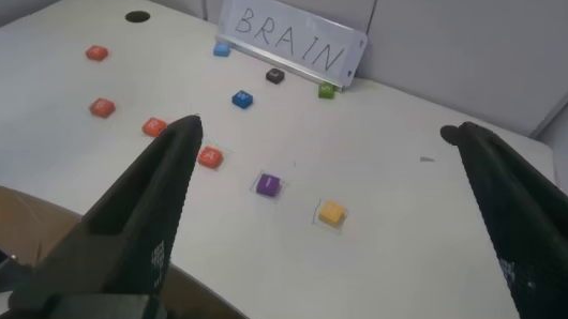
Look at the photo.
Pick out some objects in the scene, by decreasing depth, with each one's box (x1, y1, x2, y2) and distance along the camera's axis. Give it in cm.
blue cube: [213, 43, 230, 57], 79.0 cm
black cube: [266, 69, 284, 85], 74.5 cm
red cube: [86, 45, 108, 61], 73.1 cm
green cube: [318, 82, 335, 100], 73.0 cm
blue cube: [231, 91, 253, 109], 68.6 cm
red cube: [90, 98, 116, 118], 63.0 cm
red cube: [143, 118, 167, 137], 61.1 cm
purple cube: [256, 173, 280, 197], 55.7 cm
yellow cube: [318, 201, 345, 227], 54.2 cm

